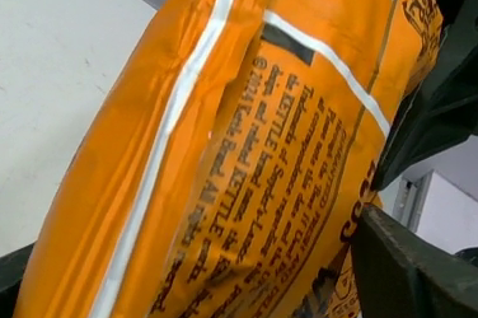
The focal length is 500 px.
Relative to the jaws, the side-to-side position of the chip bag at (188,271) is 0.7 centimetres left.
